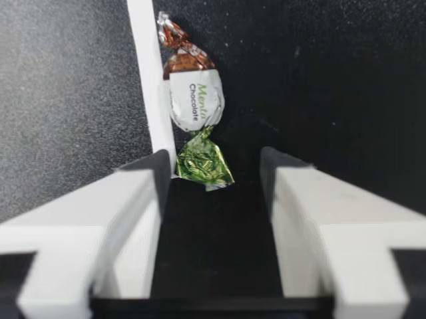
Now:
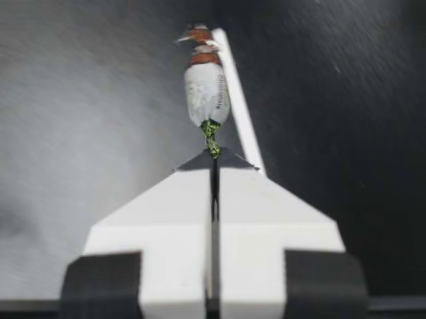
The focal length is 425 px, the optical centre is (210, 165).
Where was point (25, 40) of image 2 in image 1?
out of view
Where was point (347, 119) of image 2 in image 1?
[332, 17]
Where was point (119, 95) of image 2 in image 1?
out of view
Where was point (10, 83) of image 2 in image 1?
out of view
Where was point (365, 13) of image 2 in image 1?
out of view
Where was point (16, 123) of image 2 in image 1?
out of view
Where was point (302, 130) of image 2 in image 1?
[245, 26]
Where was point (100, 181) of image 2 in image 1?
out of view
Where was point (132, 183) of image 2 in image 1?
out of view
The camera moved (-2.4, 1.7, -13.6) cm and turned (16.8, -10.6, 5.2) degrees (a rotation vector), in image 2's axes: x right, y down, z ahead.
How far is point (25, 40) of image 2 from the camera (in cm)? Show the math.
Same point in image 1: out of view, so can't triangulate
Estimated depth ≈ 34.4 cm
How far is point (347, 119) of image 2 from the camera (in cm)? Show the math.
Same point in image 1: (332, 17)
Lens distortion: small
Without the rotation = (332, 17) rotated by (-16.8, 10.6, -5.2) degrees = (404, 128)
Disparity in x = 404 - 347 = 57 px
Pixels from centre = 404 - 210 = 194 px
Depth = (focal length × move right - pixels from centre × move ahead) / disparity = (425 × (-2.4) - 194 × (-13.6)) / 57 = (-1020 - (-2638.4)) / 57 = 1618.4 / 57 = 28.4 cm
